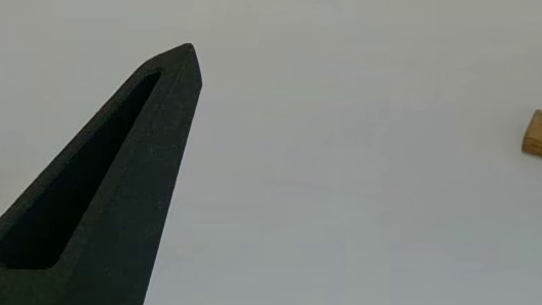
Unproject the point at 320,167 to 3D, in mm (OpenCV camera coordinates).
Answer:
(33, 9, 425)

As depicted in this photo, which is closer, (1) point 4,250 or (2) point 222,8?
(1) point 4,250

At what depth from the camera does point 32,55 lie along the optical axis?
55.8cm

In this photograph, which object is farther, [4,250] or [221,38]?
[221,38]

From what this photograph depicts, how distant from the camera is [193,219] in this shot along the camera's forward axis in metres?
0.411

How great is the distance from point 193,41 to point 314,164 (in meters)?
0.175

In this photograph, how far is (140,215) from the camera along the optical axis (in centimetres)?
10.1

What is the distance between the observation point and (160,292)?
0.378 metres

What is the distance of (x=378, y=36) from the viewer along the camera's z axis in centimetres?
51.9

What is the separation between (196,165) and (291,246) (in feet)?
0.307

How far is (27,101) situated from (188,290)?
22.3 cm

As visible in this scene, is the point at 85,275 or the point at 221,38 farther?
the point at 221,38

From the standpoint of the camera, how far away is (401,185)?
1.328 feet

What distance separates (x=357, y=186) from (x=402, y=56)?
13.5 centimetres

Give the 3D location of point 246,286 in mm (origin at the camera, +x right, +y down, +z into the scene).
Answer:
(-11, 71, 371)

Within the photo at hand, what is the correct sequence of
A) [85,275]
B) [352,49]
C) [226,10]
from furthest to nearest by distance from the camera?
[226,10] → [352,49] → [85,275]

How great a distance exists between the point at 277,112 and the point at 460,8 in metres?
0.189

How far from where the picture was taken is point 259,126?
0.462 m

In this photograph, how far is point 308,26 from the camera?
0.540 meters

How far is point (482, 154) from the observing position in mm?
412

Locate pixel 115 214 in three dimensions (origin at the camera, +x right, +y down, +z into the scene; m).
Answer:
(-0.020, 0.008, 0.094)

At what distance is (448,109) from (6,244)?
393 millimetres

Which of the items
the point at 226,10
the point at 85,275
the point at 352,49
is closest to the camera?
the point at 85,275
